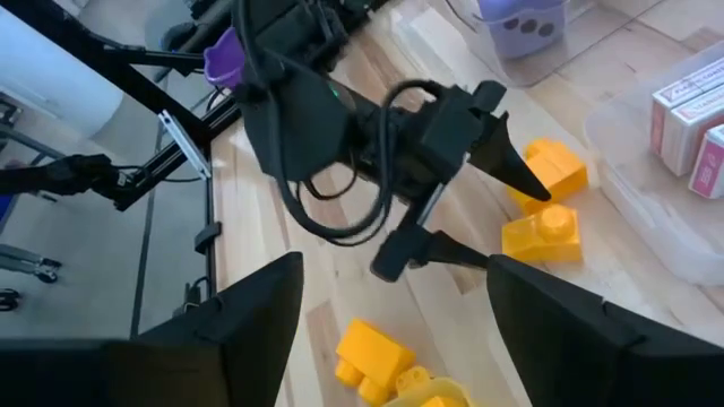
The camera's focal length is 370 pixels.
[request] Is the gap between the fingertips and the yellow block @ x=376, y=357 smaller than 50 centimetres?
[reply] Yep.
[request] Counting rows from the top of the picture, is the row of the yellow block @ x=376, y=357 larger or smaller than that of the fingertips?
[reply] Larger.
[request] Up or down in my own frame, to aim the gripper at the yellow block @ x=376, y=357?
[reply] Down.
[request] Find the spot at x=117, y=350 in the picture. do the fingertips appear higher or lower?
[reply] Higher.
